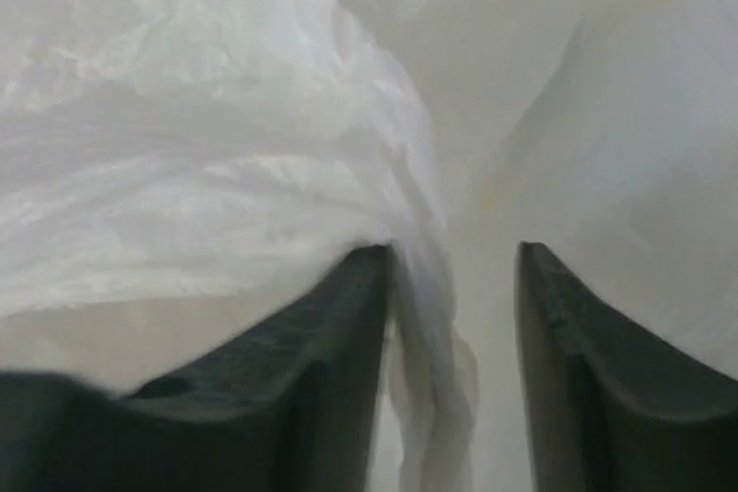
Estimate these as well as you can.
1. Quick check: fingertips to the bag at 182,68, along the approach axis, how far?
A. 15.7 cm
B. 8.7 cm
A. 15.7 cm
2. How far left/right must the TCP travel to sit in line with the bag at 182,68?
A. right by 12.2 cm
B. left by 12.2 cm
B. left by 12.2 cm
